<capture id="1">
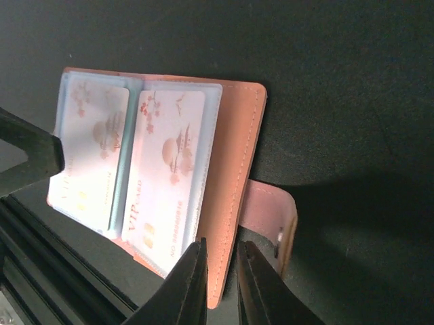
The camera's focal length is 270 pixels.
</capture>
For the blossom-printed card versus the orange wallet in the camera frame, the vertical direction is up.
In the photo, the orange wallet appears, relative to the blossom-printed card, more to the right.
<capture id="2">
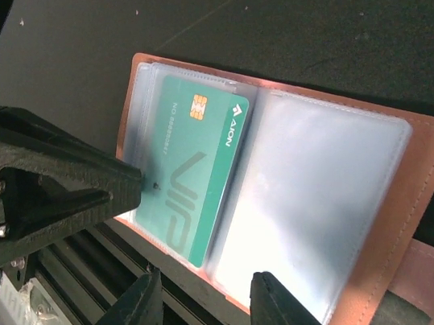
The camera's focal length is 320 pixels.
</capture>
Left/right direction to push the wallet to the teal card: left.
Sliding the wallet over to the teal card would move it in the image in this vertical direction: up.
